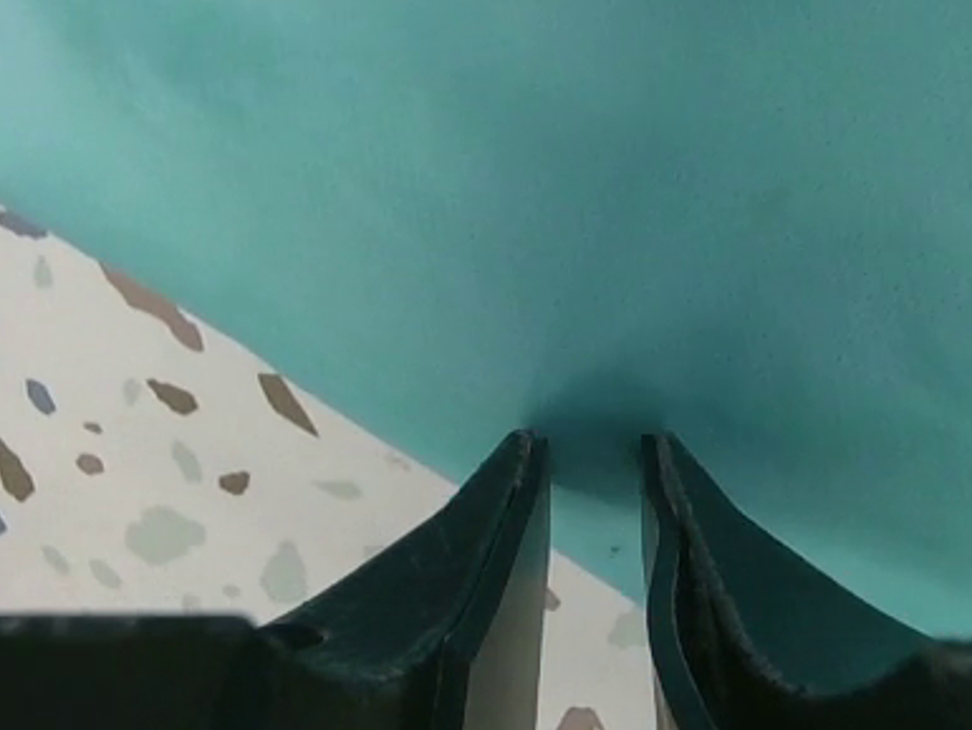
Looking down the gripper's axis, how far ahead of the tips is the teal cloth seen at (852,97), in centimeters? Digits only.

2.8

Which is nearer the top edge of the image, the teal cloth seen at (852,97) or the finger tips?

The teal cloth seen at (852,97)

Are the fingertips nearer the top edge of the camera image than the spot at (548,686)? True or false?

True

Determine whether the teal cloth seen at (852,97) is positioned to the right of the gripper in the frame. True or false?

True

